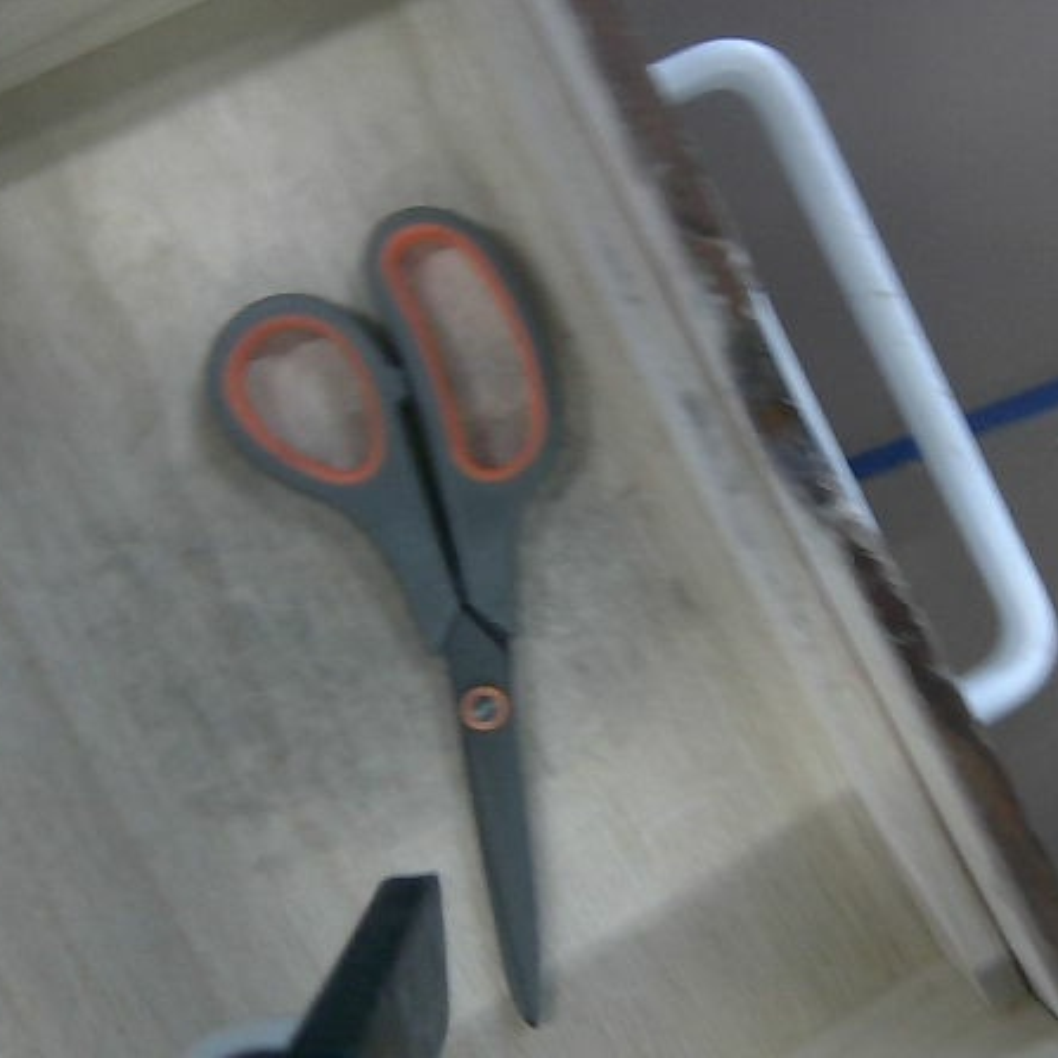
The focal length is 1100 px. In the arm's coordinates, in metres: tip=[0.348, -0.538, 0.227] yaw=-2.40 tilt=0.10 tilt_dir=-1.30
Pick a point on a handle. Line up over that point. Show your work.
Handle: at (744, 69)
Going straight down, the gripper lands at: (719, 716)
Offset right in the image ≈ 0.006 m
Offset up in the image ≈ 0.148 m
Image right, in the arm's axes = (cos(yaw), sin(yaw)) = (cos(-2.40), sin(-2.40)) = (-0.737, -0.675)
Image up, in the arm's axes = (-sin(yaw), cos(yaw)) = (0.675, -0.737)
Move = offset right * image right + offset up * image up = 0.006 * (-0.737, -0.675) + 0.148 * (0.675, -0.737) = (0.095, -0.113) m
New position = tip + move = (0.348, -0.538) + (0.095, -0.113) = (0.443, -0.651) m
Distance to move = sqrt(0.095^2 + (-0.113)^2) = 0.148 m
Lined up already (within 0.02 m)? 0.148 >= 0.02, so no
